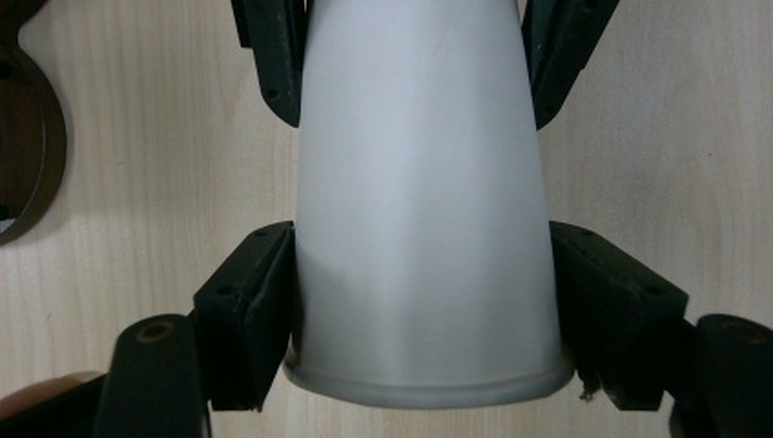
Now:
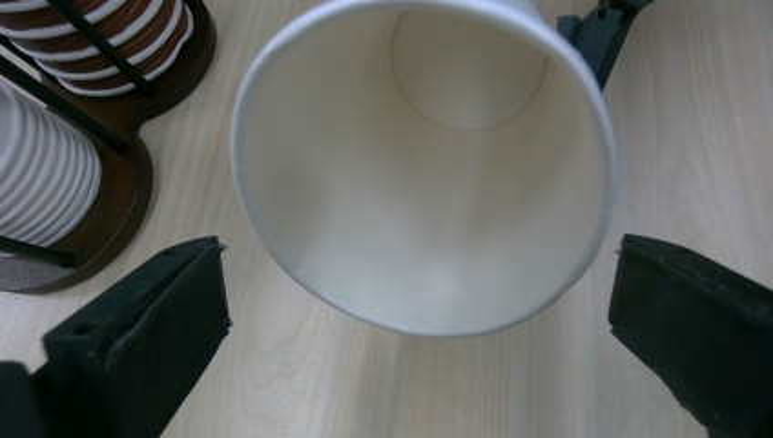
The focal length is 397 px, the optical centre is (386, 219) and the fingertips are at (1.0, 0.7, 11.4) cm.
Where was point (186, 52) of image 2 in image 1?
out of view
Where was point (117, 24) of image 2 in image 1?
out of view
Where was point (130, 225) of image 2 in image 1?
[53, 162]
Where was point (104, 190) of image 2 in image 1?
[7, 128]
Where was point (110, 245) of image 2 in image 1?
[40, 189]
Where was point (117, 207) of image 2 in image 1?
[28, 144]
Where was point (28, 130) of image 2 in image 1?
out of view
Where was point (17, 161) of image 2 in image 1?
out of view
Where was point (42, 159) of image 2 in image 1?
out of view
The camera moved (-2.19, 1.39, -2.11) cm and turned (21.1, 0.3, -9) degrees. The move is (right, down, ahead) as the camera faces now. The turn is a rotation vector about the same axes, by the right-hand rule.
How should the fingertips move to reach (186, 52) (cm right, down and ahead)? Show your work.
Match in image 1: out of view, so can't triangulate
Depth by eye ≈ 23.2 cm
Right of the camera ≈ -11.8 cm
Down from the camera ≈ -9.9 cm
From the fingertips = (right, down, depth) - fingertips = (-11.8, -9.9, 23.2) - (1.0, 0.7, 11.4) = (-12.8, -10.6, 11.8) cm
Would closing now pinch that exact spot? no
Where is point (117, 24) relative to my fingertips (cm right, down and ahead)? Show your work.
Match in image 1: out of view, so can't triangulate
Depth by eye ≈ 19.2 cm
Right of the camera ≈ -13.2 cm
Down from the camera ≈ -9.6 cm
From the fingertips = (right, down, depth) - fingertips = (-13.2, -9.6, 19.2) - (1.0, 0.7, 11.4) = (-14.2, -10.3, 7.8) cm
Would closing now pinch that exact spot? no
